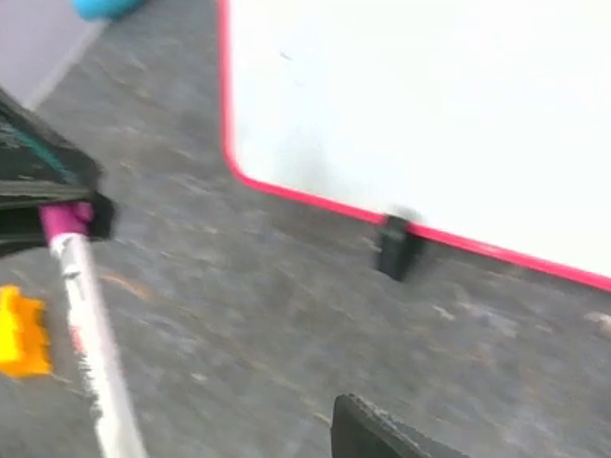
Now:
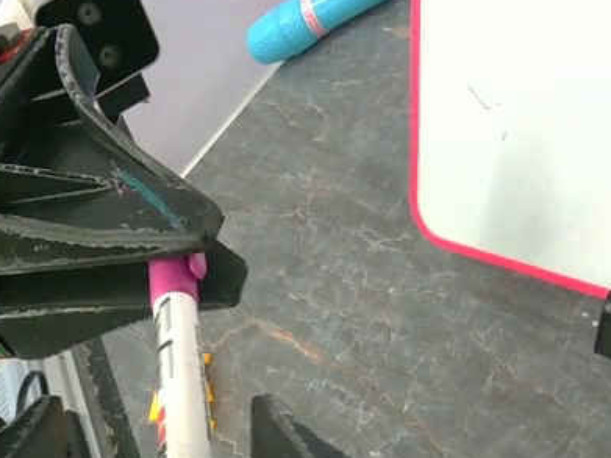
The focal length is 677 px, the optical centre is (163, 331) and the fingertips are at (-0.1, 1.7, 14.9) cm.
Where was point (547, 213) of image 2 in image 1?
[334, 152]
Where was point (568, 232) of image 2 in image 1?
[352, 167]
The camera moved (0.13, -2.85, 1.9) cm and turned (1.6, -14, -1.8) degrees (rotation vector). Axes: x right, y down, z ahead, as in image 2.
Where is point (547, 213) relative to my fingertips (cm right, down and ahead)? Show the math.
In image 1: (334, 152)
Lens distortion: small
Corrected for the turn = (334, 152) rotated by (-1.6, 14, 1.8) degrees = (530, 164)
Disparity in y = 164 - 213 = -49 px
Pixels from centre = 164 - 331 = -167 px
Depth = (focal length × move down - pixels from centre × move ahead) / disparity = (677 × (-2.85) - (-167) × 1.9) / (-49) = (-1929.45 - (-317.3)) / (-49) = -1612.15 / (-49) = 32.9 cm
Right of the camera ≈ 18.8 cm
Down from the camera ≈ -5.8 cm
From the fingertips = (right, down, depth) - fingertips = (18.8, -5.8, 32.9) - (-0.1, 1.7, 14.9) = (18.9, -7.5, 18.0) cm
Would the fingertips close on that exact spot? no
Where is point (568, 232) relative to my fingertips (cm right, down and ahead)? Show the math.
In image 1: (352, 167)
Lens distortion: small
Corrected for the turn = (352, 167) rotated by (-1.6, 14, 1.8) degrees = (551, 180)
Disparity in y = 180 - 232 = -52 px
Pixels from centre = 180 - 331 = -151 px
Depth = (focal length × move down - pixels from centre × move ahead) / disparity = (677 × (-2.85) - (-151) × 1.9) / (-52) = (-1929.45 - (-286.9)) / (-52) = -1642.55 / (-52) = 31.6 cm
Right of the camera ≈ 19.1 cm
Down from the camera ≈ -4.7 cm
From the fingertips = (right, down, depth) - fingertips = (19.1, -4.7, 31.6) - (-0.1, 1.7, 14.9) = (19.2, -6.4, 16.7) cm
Would the fingertips close on that exact spot? no
